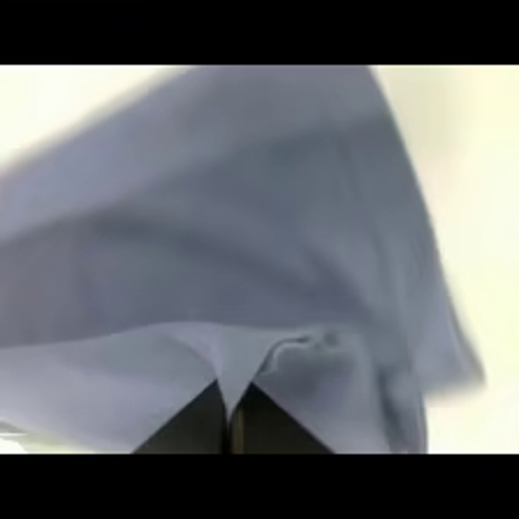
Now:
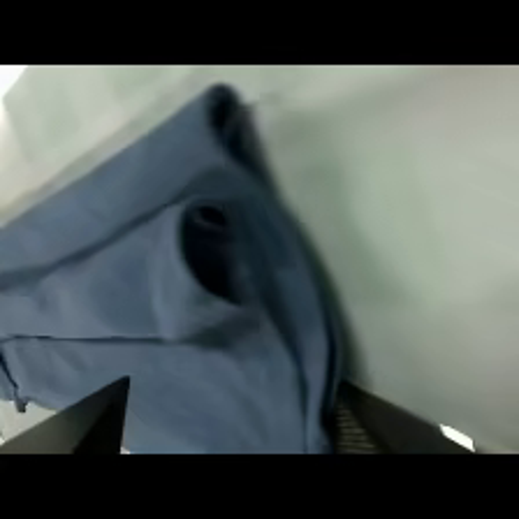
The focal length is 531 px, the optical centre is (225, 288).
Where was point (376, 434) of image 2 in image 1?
on the gripper
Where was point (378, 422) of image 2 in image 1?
on the gripper
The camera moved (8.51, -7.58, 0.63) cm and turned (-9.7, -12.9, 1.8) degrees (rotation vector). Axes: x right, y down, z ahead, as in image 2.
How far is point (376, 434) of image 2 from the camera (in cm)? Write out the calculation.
Match in image 1: it moves with the camera, so can't triangulate
Estimated depth ≈ 15.3 cm
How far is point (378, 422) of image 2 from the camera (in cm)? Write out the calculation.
Match in image 1: it moves with the camera, so can't triangulate
Estimated depth ≈ 15.4 cm
